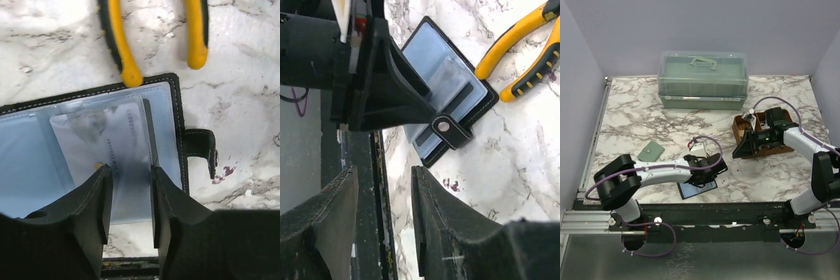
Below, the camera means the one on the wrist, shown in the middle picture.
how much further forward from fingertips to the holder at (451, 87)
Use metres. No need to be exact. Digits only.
0.14
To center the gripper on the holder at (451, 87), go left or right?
right
